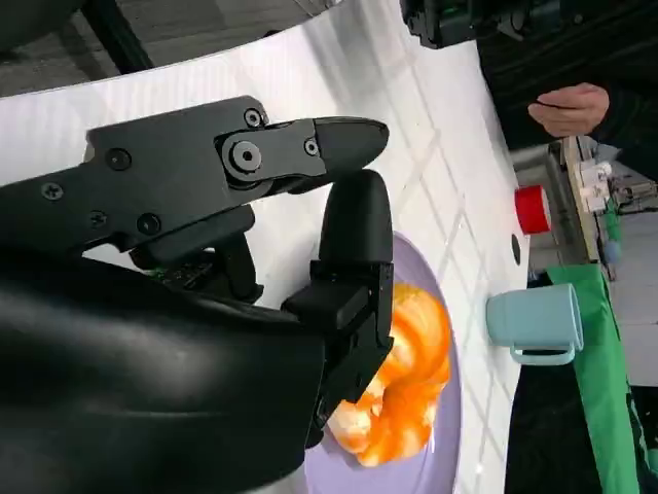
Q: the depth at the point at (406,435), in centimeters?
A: approx. 28.6 cm
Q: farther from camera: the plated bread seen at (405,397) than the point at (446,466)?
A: no
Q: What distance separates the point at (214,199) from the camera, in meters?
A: approx. 0.088 m
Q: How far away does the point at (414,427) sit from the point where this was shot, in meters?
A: approx. 0.291 m
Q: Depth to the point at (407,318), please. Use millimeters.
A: approx. 275 mm
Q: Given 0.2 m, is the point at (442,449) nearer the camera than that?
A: no
